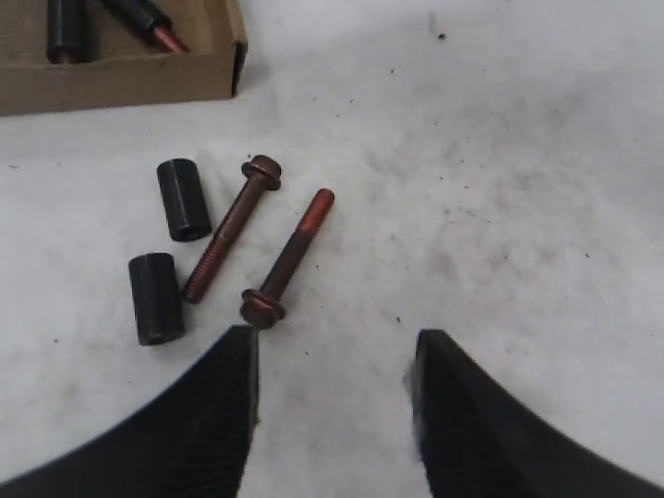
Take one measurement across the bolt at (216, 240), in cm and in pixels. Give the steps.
Physical size ≈ 6.9 cm
Edges: (182, 289), (272, 160)
Size in the image = √((272 − 182)² + (289 − 160)²) = 157 px
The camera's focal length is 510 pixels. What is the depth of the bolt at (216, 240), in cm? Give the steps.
Distance = focal length × physical size / size in the image = 510 × 6.9 / 157 = 22.4 cm
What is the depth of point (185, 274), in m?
0.219
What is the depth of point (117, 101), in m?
0.236
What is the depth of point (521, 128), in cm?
29.4
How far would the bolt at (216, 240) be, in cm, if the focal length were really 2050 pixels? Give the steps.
Distance = focal length × physical size / size in the image = 2050 × 6.9 / 157 = 90.1 cm
